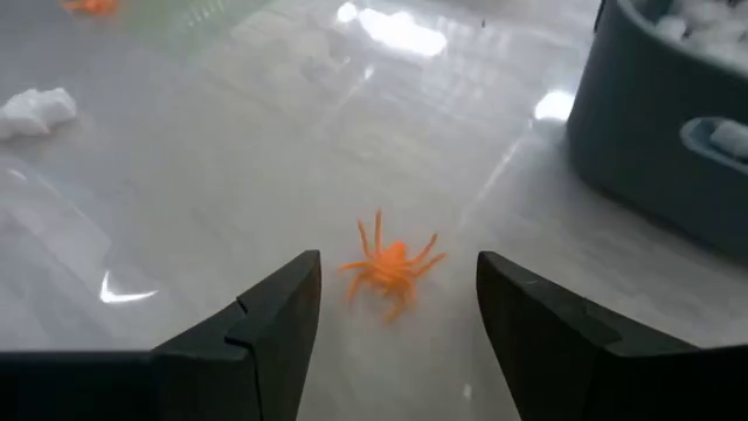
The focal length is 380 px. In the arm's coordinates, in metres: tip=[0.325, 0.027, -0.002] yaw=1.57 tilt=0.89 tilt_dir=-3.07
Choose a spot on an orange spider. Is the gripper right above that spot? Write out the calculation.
Orange spider: pixel (386, 264)
Where the gripper would land: (408, 291)
Offset right in the picture: about -0.007 m
Offset up in the picture: about 0.009 m
Picture right, in the arm's axes = (cos(yaw), sin(yaw)) = (cos(1.57), sin(1.57)) = (0.001, 1.000)
Picture up, in the arm's axes = (-sin(yaw), cos(yaw)) = (-1.000, 0.001)
Move = offset right * picture right + offset up * picture up = -0.007 * (0.001, 1.000) + 0.009 * (-1.000, 0.001) = (-0.009, -0.007) m
Target = tip + move = (0.325, 0.027) + (-0.009, -0.007) = (0.316, 0.020) m
Length of the move = sqrt((-0.009)^2 + (-0.007)^2) = 0.011 m
Lined up (within 0.02 m)? 0.011 < 0.02, so yes
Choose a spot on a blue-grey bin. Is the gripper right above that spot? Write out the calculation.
Blue-grey bin: pixel (672, 117)
Where the gripper would land: (408, 291)
Offset right in the picture: about 0.066 m
Offset up in the picture: about 0.028 m
Picture right, in the arm's axes = (cos(yaw), sin(yaw)) = (cos(1.57), sin(1.57)) = (0.001, 1.000)
Picture up, in the arm's axes = (-sin(yaw), cos(yaw)) = (-1.000, 0.001)
Move = offset right * picture right + offset up * picture up = 0.066 * (0.001, 1.000) + 0.028 * (-1.000, 0.001) = (-0.028, 0.066) m
Target = tip + move = (0.325, 0.027) + (-0.028, 0.066) = (0.297, 0.093) m
Length of the move = sqrt((-0.028)^2 + 0.066^2) = 0.072 m
Lined up (within 0.02 m)? 0.072 >= 0.02, so no
